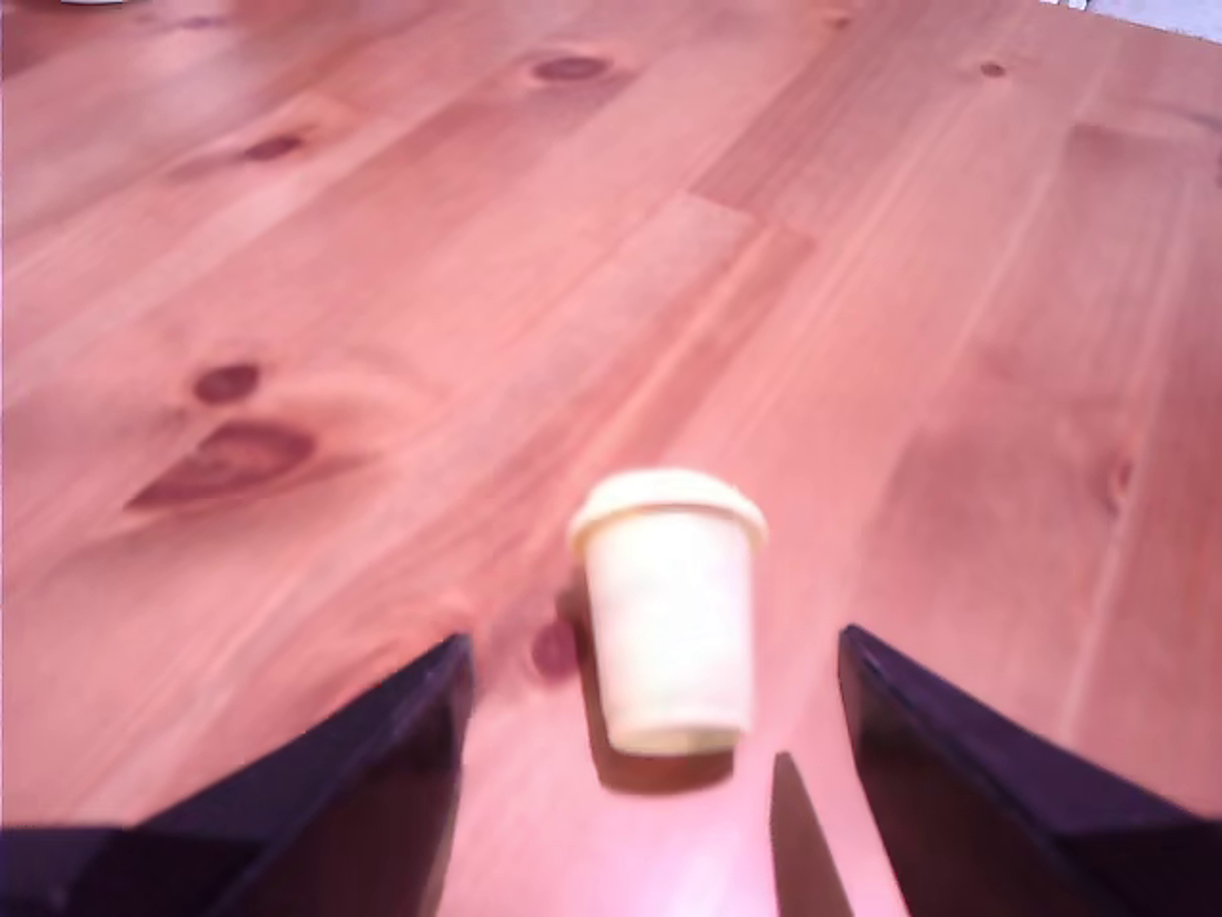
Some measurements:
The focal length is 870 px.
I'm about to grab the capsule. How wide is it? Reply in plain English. A grasp on the capsule requires a jaw opening of about 28mm.
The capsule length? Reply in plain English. Physically, the capsule is about 49mm in length.
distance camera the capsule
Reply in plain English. The estimated depth of the capsule from the camera is 142mm.
